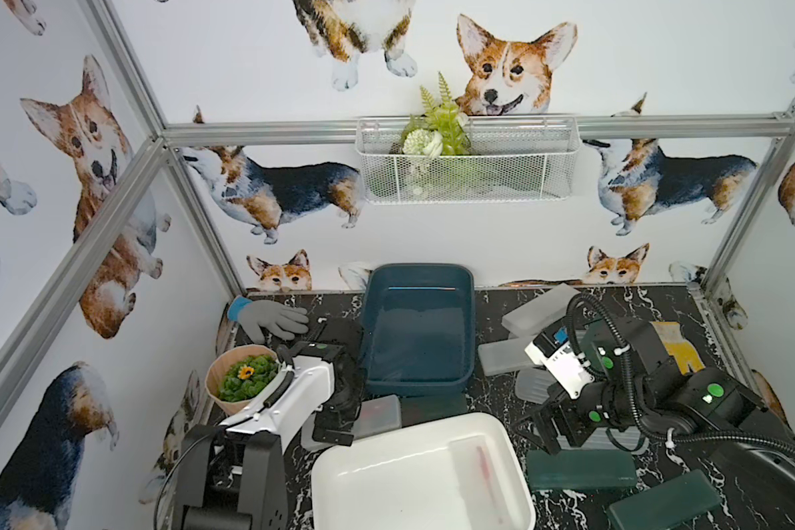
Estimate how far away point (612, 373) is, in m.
0.559
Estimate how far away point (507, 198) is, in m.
0.930
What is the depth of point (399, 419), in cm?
95.1
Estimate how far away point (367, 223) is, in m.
1.152
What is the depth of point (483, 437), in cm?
96.3
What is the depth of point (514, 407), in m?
1.026
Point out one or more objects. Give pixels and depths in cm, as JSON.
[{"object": "grey work glove", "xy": [259, 317], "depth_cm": 118.5}]
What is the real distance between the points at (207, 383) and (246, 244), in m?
0.385
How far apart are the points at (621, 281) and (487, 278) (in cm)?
34.8
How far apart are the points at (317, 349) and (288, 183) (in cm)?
52.1
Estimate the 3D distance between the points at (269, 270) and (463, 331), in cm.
51.1
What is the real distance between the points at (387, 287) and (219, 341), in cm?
42.3
